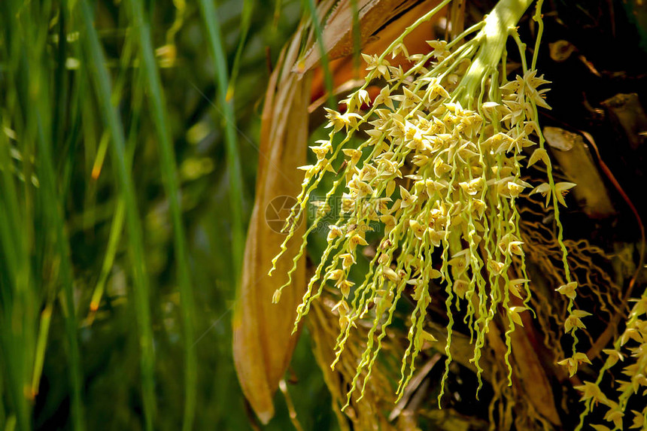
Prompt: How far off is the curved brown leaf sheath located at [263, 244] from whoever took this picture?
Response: 25.7 inches

